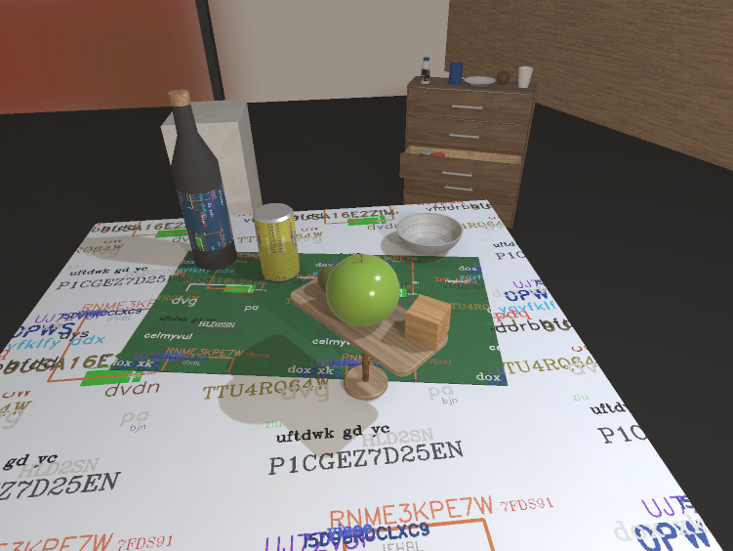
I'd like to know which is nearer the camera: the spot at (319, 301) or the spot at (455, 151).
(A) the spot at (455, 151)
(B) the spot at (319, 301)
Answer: B
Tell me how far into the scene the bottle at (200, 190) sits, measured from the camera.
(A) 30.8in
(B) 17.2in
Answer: A
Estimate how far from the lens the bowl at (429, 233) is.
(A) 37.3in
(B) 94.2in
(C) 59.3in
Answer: A
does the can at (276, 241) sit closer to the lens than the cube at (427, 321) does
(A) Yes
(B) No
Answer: B
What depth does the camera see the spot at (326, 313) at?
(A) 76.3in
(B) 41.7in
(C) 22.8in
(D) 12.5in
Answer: C
